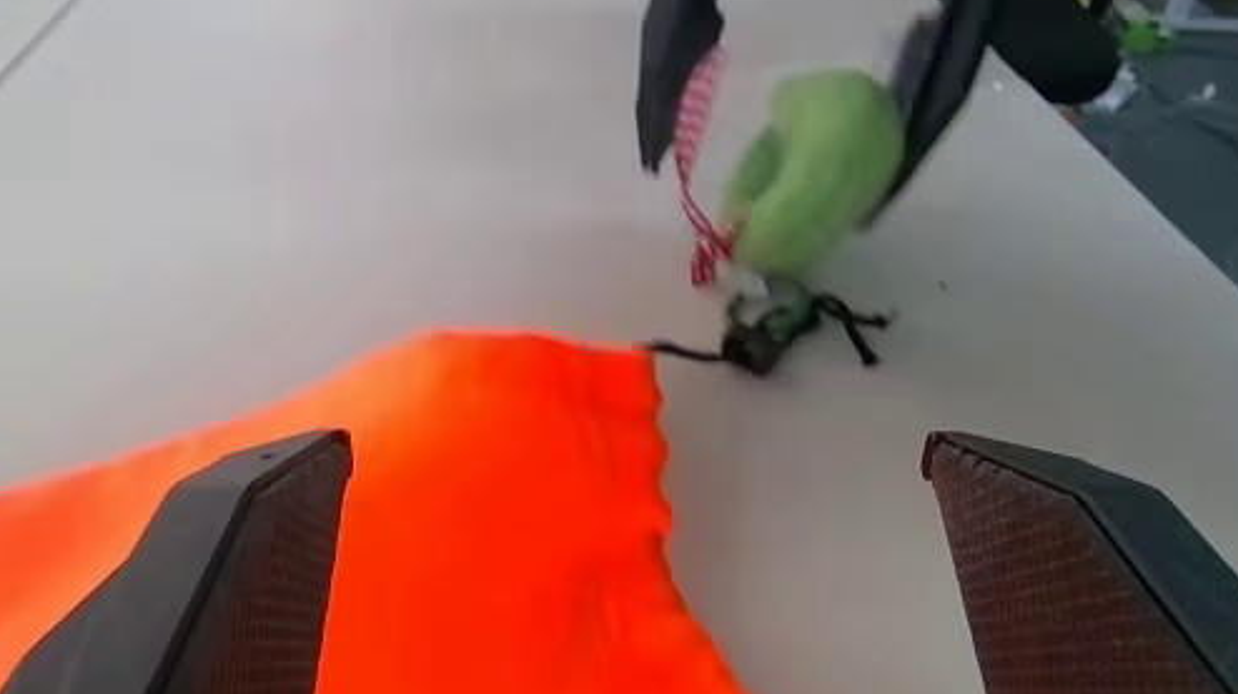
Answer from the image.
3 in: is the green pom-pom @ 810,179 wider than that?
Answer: no
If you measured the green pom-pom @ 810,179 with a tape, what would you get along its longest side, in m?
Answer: about 0.051 m
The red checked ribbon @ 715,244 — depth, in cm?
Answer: about 25.8 cm
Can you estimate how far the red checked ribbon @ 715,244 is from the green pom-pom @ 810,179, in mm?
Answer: about 38 mm
